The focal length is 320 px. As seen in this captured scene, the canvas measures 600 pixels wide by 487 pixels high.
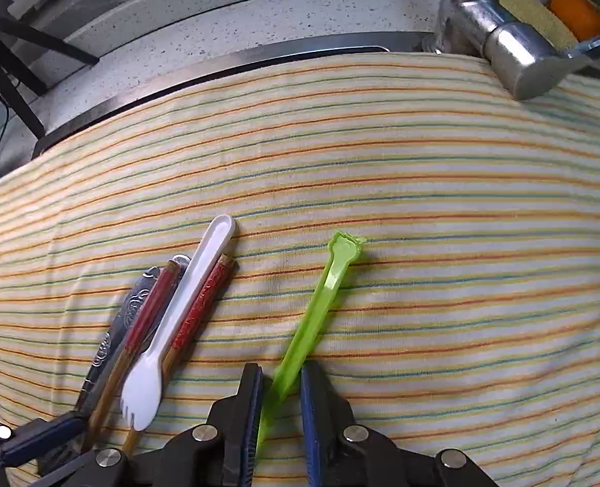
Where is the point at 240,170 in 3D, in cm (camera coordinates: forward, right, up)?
(14.8, -2.8, 3.5)

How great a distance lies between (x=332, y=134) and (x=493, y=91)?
0.10 m

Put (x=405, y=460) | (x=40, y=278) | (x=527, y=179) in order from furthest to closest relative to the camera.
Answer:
1. (x=40, y=278)
2. (x=527, y=179)
3. (x=405, y=460)

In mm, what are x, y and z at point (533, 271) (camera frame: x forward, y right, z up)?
(114, 105, -8)

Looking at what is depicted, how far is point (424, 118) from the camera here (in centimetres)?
14.1

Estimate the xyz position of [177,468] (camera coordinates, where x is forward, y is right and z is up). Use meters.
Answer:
(0.056, -0.028, -0.051)

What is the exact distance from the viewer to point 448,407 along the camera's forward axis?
0.11m

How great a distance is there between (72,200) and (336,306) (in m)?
0.18

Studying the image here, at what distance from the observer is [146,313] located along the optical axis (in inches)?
5.24

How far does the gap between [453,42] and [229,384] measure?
243 millimetres

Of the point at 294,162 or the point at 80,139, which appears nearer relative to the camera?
the point at 294,162

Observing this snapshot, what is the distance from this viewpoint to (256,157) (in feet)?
0.49

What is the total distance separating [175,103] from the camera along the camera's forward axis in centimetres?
16.6

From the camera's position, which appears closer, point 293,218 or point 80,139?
point 293,218

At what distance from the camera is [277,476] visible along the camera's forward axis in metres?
0.11

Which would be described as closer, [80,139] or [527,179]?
[527,179]

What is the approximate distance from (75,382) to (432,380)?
186mm

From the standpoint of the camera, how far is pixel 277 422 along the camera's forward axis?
0.12 metres

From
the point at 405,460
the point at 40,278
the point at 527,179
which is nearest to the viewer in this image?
the point at 405,460

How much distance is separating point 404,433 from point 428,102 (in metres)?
0.15

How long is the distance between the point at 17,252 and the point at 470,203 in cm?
28.8

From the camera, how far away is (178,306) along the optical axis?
131 mm

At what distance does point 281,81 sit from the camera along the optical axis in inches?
6.28
